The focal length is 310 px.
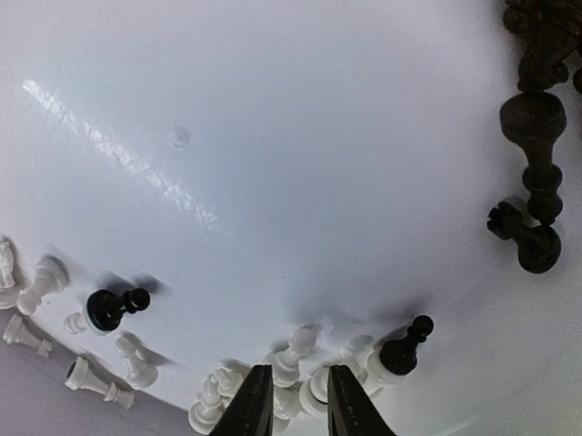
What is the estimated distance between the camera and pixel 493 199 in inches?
3.30

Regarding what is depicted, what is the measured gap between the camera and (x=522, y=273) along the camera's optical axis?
93mm

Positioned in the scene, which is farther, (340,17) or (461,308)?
(461,308)

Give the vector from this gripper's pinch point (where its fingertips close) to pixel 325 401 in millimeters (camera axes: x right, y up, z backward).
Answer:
(11, -24, -22)

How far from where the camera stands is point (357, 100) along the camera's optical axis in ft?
0.236

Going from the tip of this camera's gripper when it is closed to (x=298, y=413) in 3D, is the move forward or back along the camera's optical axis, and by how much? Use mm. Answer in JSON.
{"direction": "forward", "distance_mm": 33}

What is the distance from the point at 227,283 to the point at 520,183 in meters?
0.102

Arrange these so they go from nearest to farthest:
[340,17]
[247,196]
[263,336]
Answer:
1. [340,17]
2. [247,196]
3. [263,336]

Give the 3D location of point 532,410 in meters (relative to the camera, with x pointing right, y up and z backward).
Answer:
(0.080, -0.066, -0.068)

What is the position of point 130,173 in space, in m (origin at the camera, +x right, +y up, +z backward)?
(-0.048, 0.012, -0.080)

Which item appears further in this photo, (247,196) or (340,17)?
(247,196)

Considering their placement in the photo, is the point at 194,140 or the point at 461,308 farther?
the point at 461,308

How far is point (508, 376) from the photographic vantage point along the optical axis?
8.2 centimetres

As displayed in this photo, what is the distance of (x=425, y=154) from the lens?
78mm

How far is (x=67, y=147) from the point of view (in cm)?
7.5

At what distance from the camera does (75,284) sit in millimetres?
101

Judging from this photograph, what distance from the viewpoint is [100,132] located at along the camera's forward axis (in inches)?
2.92

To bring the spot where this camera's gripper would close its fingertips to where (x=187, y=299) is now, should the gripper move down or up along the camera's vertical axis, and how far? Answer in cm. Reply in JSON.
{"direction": "up", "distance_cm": 2.5}

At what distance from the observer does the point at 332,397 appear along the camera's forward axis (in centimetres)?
8.0

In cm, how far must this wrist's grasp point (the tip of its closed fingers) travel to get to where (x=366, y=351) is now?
3.5

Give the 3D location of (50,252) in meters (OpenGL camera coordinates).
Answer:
(-0.096, -0.015, -0.094)

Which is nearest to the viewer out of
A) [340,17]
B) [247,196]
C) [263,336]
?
[340,17]

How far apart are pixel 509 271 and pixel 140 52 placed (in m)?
0.138

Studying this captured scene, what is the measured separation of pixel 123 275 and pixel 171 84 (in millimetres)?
69

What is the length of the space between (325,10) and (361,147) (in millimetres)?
36

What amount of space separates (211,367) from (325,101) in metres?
0.116

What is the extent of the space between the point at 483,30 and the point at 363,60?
0.036 m
